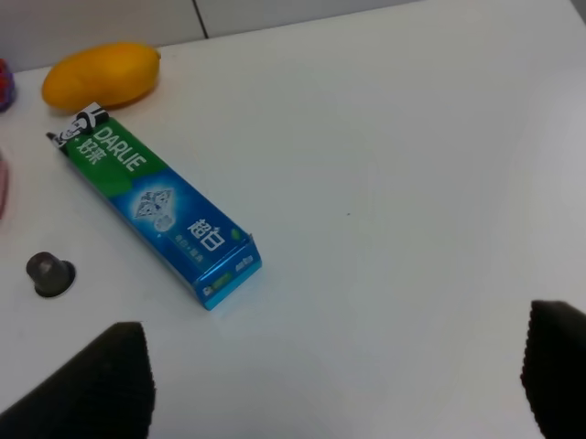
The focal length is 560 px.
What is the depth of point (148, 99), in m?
0.592
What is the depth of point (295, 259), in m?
0.448
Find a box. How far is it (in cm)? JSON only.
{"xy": [206, 249], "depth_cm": 41.3}
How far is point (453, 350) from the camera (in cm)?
38.6
